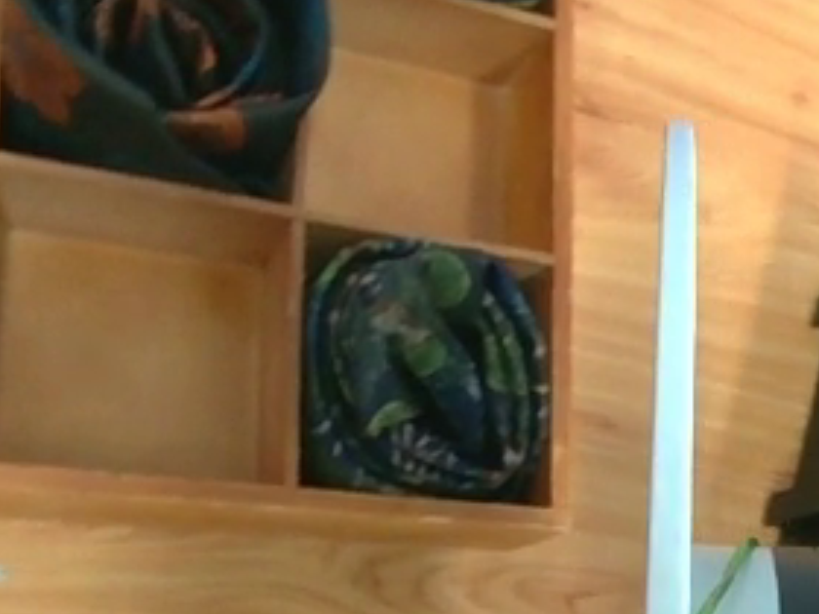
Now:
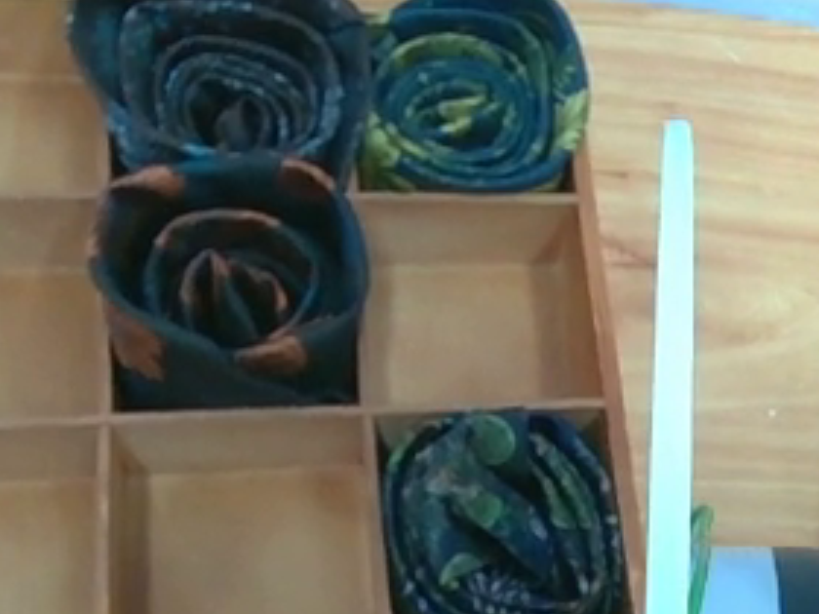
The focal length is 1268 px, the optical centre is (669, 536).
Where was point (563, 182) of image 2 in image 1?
[542, 3]
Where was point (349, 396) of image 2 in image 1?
[277, 191]
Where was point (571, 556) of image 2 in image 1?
[501, 423]
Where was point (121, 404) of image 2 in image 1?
[4, 141]
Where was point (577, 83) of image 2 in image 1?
out of view
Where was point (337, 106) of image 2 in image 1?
out of view
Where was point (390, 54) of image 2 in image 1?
out of view
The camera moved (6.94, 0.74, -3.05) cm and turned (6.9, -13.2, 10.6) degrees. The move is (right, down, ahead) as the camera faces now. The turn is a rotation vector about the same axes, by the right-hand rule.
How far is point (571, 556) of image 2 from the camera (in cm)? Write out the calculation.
Same point in image 1: (501, 423)
Lens distortion: small
Without the rotation = (501, 423) rotated by (-6.9, 13.2, -10.6) degrees = (790, 582)
Disparity in x = 790 - 571 = 219 px
Pixels from centre = 790 - 669 = 121 px
Depth = (focal length × move right - pixels from centre × move ahead) / disparity = (1268 × 6.94 - 121 × (-3.05)) / 219 = (8799.92 - (-369.05)) / 219 = 9168.97 / 219 = 41.9 cm
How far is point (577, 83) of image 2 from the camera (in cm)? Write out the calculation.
Same point in image 1: out of view, so can't triangulate
Depth by eye ≈ 47.7 cm
